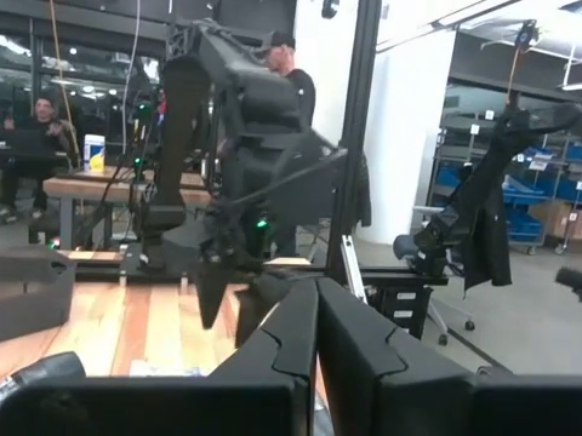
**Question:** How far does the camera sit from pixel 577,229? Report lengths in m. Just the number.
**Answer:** 5.05

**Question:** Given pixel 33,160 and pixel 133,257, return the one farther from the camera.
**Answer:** pixel 33,160

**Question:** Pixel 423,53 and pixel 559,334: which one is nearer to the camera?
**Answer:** pixel 559,334

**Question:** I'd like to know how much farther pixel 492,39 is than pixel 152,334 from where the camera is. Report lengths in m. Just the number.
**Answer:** 4.47

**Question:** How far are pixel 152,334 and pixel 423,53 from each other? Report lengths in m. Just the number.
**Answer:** 4.17

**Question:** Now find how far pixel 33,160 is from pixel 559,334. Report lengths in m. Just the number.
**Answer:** 4.63

